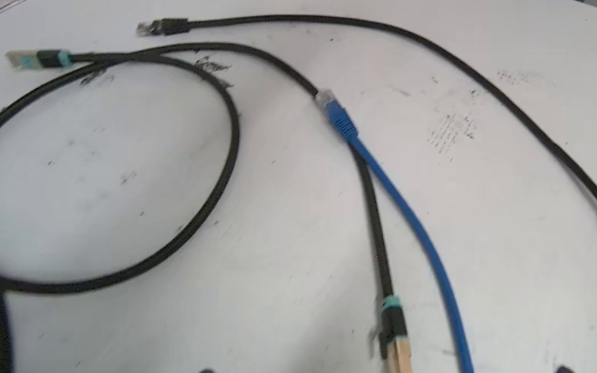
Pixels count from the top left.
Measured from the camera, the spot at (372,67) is 32.6cm away.
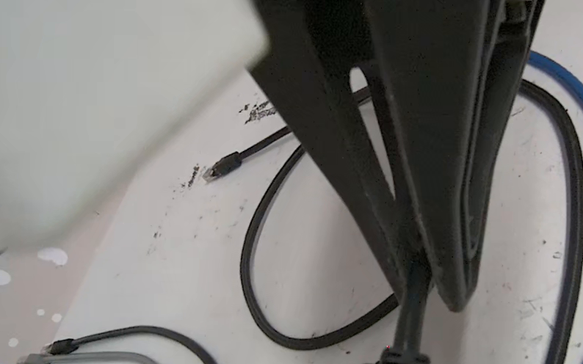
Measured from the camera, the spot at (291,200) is 37.1cm away.
